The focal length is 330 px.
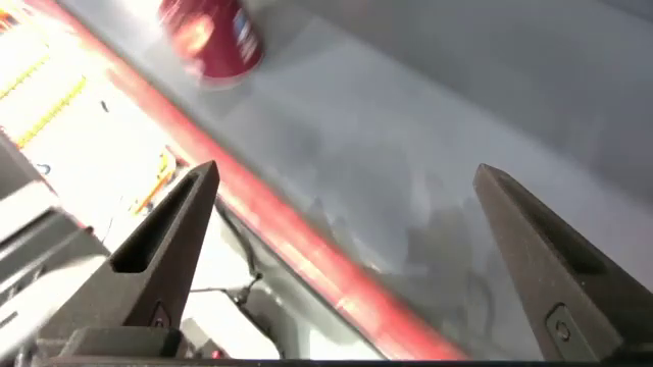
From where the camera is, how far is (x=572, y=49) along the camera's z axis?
0.861 ft

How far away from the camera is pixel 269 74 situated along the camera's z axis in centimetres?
28.5

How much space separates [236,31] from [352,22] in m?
0.110

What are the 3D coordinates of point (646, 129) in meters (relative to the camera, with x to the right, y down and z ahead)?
(0.223, -0.037, 0.229)

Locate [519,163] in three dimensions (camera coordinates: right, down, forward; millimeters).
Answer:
(135, -14, 230)

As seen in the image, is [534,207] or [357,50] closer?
[534,207]

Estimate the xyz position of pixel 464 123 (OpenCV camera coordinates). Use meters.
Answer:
(0.104, -0.044, 0.247)

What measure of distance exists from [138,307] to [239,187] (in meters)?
0.186

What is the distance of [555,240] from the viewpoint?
0.282 ft

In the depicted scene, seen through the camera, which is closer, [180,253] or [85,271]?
[180,253]

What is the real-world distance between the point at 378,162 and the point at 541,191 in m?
0.110

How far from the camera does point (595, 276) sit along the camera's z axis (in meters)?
0.073

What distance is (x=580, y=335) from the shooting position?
0.070 meters

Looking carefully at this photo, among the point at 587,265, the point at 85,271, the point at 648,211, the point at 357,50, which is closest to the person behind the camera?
the point at 587,265

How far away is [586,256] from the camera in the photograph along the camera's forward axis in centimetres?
8.0

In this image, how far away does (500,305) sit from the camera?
0.645 feet

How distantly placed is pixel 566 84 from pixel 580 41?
0.046m

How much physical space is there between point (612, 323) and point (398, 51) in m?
0.257

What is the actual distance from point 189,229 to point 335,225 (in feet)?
0.466

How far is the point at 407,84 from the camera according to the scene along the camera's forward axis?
26.6cm

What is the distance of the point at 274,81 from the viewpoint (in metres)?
0.282

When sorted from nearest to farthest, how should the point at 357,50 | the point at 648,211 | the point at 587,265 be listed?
1. the point at 587,265
2. the point at 648,211
3. the point at 357,50

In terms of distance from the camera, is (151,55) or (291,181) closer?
(291,181)
